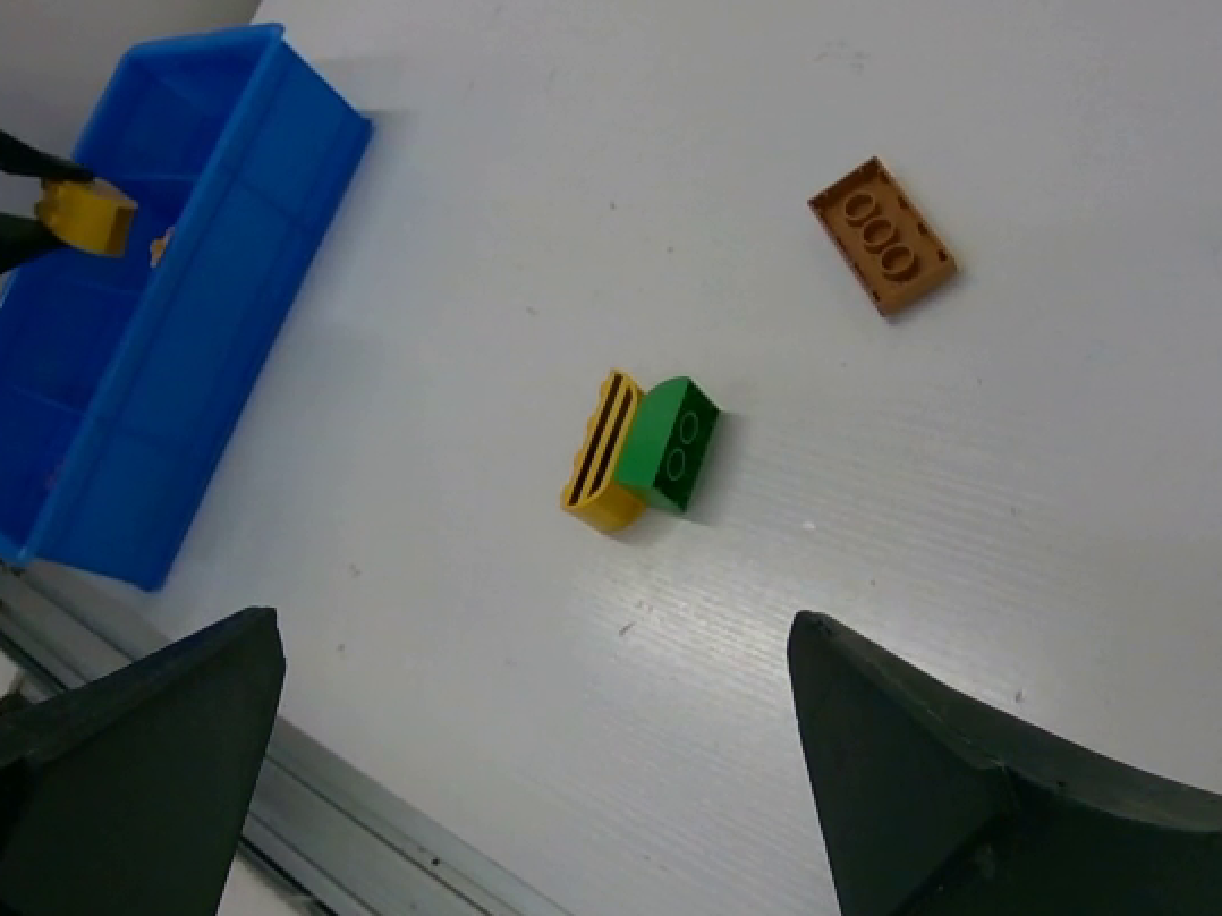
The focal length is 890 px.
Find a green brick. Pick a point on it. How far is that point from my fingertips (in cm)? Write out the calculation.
Where the fingertips would meet: at (531, 634), depth ≈ 14.9 cm
Green brick: at (669, 436), depth ≈ 34.6 cm
Ahead = object depth − fingertip depth = 34.6 − 14.9 = 19.7 cm
Right of the fingertips ≈ 4.6 cm
Down from the fingertips ≈ -5.1 cm
Distance = √(ahead² + right² + down²) = √(19.7² + 4.6² + (-5.1)²) = 20.9 cm
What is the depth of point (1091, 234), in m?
0.31
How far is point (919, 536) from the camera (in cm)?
31.2
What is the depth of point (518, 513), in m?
0.41
